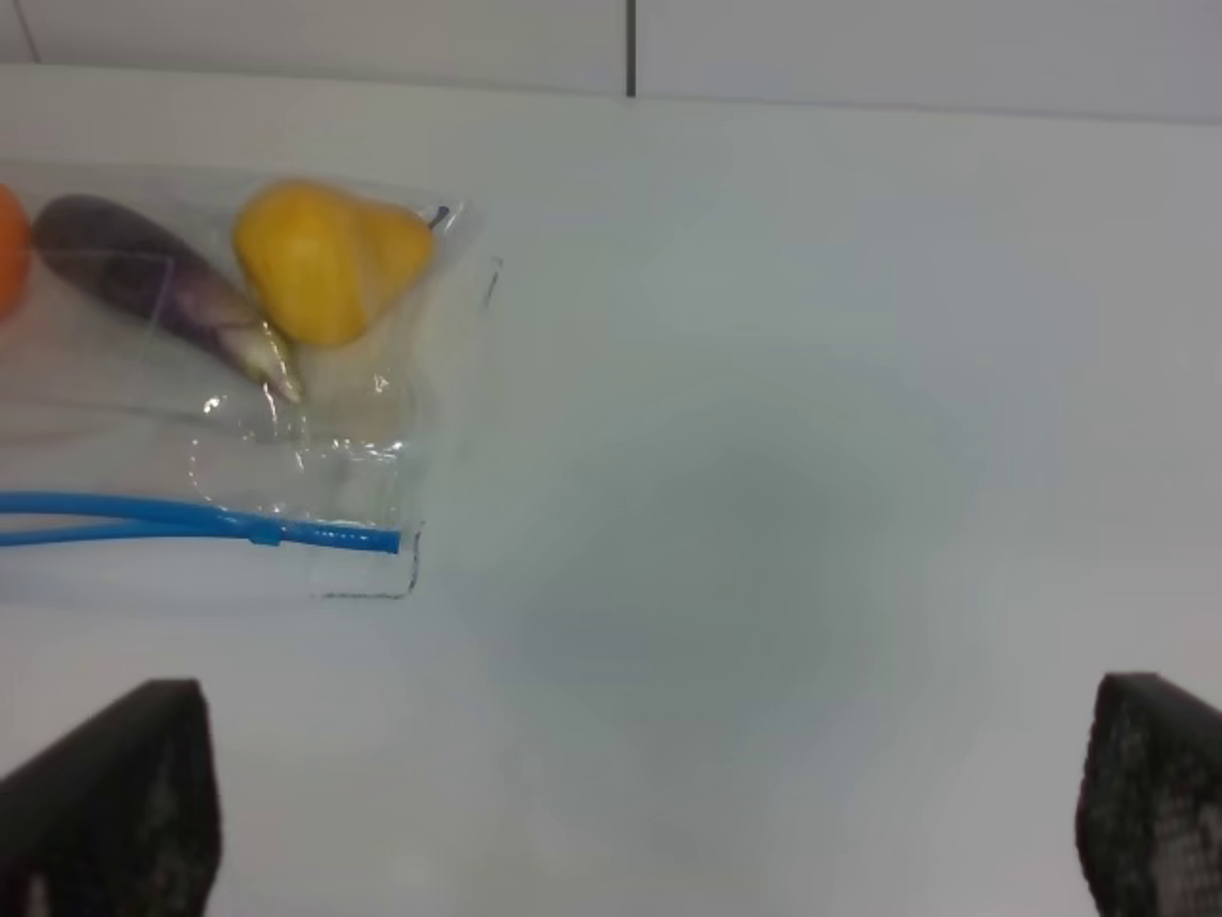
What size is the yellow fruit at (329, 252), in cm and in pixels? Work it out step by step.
Physical span ≈ 7.3 cm
Edge pixels: (266, 189), (385, 308)
Apparent span = √((385 − 266)² + (308 − 189)²) = 168 px
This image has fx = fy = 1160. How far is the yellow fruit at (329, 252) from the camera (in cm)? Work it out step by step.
Distance from the camera = focal length × physical span / apparent span = 1160 × 7.3 / 168 = 50.4 cm
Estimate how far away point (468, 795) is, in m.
0.408
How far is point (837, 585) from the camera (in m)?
0.464
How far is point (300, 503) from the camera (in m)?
0.493
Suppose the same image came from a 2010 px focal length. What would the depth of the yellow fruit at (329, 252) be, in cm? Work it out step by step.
Distance from the camera = focal length × physical span / apparent span = 2010 × 7.3 / 168 = 87.3 cm
